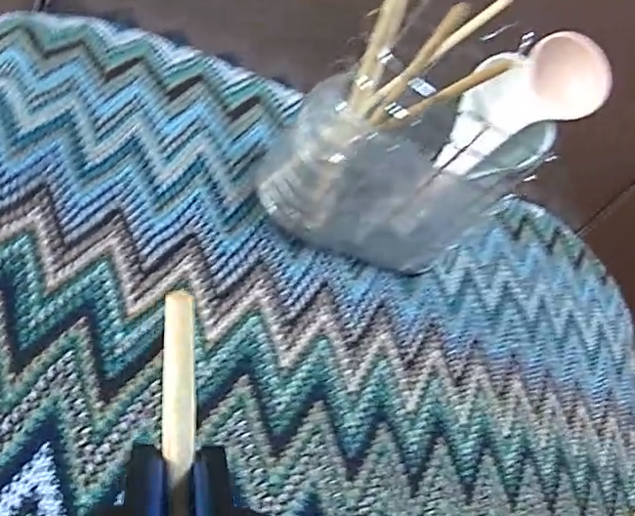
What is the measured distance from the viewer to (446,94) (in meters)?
0.30

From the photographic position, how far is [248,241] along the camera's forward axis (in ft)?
1.12

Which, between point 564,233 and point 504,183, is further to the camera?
point 564,233

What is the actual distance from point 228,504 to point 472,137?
290mm

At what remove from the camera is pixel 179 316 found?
11.9 cm

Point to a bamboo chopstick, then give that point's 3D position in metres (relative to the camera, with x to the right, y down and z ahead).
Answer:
(176, 370), at (-0.028, 0.023, 0.116)

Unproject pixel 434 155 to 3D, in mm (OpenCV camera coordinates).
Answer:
(65, -56, 323)

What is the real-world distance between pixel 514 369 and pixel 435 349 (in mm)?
81

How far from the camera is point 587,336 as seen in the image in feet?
1.60

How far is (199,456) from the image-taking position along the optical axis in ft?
0.38

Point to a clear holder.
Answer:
[374, 193]

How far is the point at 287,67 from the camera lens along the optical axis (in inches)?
18.25

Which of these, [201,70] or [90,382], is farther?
[201,70]

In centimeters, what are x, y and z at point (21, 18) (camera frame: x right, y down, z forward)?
(-19.6, -17.3, 35.7)

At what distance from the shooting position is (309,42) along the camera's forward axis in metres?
0.45

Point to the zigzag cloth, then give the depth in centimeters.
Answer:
(382, 429), 31.7 centimeters

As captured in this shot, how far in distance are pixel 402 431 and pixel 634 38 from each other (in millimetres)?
379

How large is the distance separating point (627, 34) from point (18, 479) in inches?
20.68

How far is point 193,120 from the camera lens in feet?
1.25

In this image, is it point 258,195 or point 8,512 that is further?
point 258,195
